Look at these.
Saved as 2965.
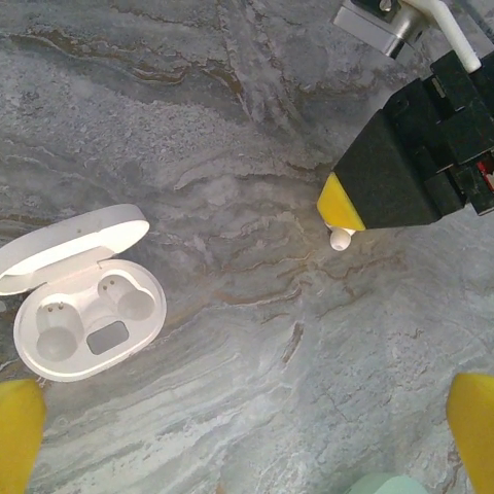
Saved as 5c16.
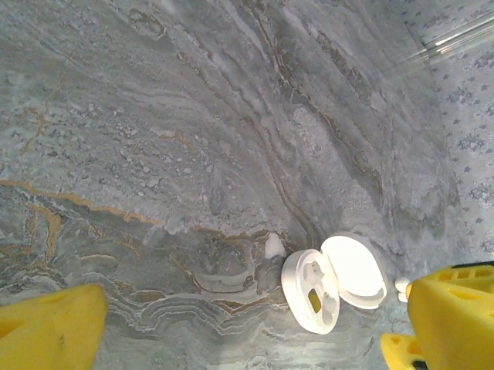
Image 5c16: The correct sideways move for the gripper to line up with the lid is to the right.
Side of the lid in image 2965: left.
